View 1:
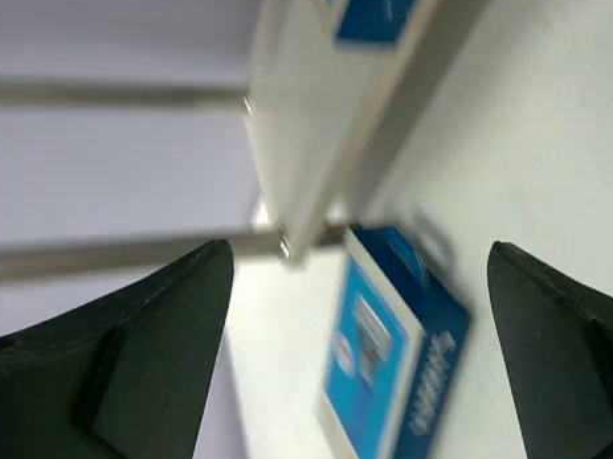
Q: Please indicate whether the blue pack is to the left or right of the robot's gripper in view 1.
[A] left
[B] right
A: B
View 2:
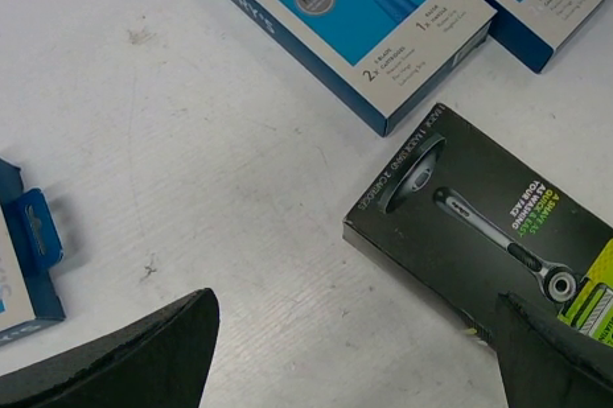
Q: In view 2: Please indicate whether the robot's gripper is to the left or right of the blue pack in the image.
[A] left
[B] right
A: B
